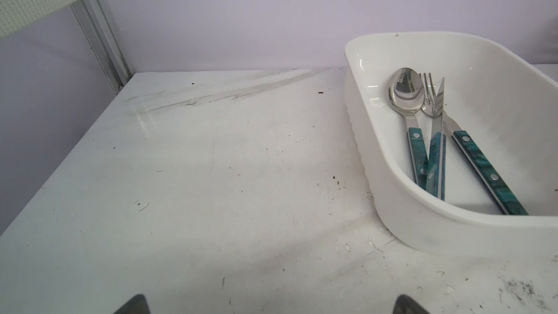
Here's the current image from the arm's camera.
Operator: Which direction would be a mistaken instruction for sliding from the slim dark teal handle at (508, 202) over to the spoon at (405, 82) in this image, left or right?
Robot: right
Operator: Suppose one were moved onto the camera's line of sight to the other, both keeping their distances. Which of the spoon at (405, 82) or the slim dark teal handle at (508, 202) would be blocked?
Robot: the spoon
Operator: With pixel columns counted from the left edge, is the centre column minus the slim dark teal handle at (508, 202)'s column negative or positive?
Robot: negative
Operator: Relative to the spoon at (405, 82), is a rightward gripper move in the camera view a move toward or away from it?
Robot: toward
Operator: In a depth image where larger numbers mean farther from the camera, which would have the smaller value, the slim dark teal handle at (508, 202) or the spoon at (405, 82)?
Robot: the slim dark teal handle
